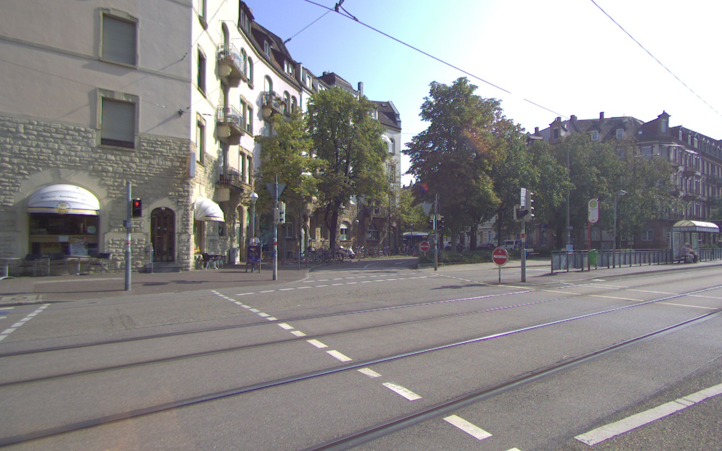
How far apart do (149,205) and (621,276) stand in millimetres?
20408

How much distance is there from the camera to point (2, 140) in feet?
48.3

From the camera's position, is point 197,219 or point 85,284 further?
point 197,219

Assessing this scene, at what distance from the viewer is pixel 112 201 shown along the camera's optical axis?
16.6m

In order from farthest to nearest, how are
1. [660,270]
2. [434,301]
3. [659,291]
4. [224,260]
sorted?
[224,260]
[660,270]
[659,291]
[434,301]

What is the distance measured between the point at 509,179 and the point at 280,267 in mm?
21625

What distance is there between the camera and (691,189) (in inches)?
2406

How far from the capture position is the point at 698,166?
64.1 m

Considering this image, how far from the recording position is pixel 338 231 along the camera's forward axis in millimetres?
46812

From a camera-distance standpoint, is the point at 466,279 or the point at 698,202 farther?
the point at 698,202

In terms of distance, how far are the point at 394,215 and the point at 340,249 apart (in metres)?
15.7

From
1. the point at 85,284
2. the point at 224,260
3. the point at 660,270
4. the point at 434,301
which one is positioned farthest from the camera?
the point at 224,260

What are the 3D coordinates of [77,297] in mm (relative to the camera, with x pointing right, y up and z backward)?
(-7920, -1954, -11060)

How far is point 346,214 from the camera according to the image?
4401 cm

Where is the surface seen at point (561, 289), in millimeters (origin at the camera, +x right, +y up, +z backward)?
(5987, -1839, -11431)

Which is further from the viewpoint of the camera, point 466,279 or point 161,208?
point 161,208

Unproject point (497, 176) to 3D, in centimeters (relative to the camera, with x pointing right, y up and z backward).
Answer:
(1172, 397, -3294)

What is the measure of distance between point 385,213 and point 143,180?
32.7 meters

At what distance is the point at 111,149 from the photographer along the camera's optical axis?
54.4 ft

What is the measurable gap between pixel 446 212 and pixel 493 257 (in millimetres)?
14676

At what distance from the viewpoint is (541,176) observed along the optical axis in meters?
32.4

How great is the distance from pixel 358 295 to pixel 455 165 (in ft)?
60.0

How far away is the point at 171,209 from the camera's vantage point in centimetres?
1801
